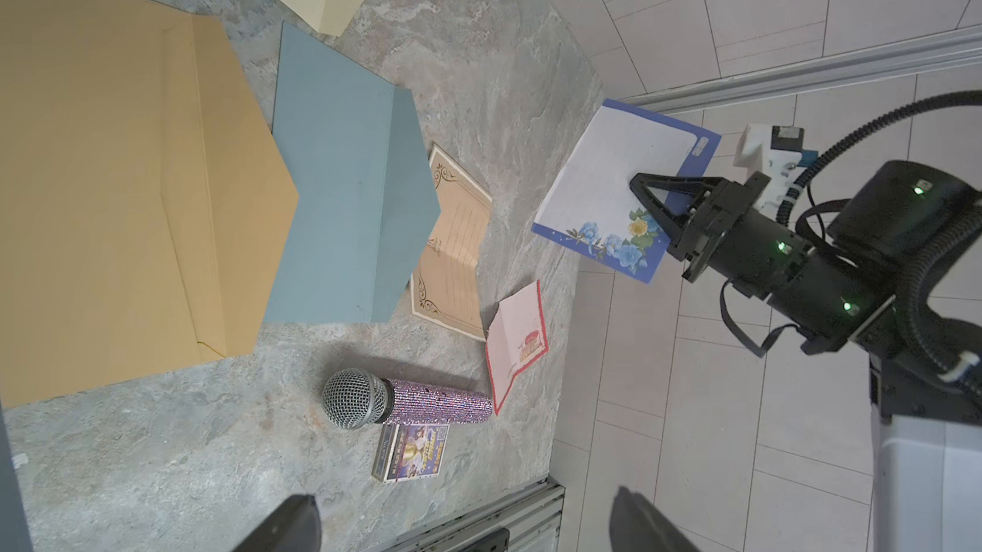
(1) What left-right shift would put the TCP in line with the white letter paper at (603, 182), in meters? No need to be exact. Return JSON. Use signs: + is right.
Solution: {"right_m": 0.13}
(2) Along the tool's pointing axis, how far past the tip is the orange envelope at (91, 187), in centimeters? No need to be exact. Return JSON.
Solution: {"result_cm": 16}
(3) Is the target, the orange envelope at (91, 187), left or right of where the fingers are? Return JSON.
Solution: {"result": "left"}
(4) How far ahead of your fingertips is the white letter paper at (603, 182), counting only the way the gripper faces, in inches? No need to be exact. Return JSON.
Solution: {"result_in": 12}
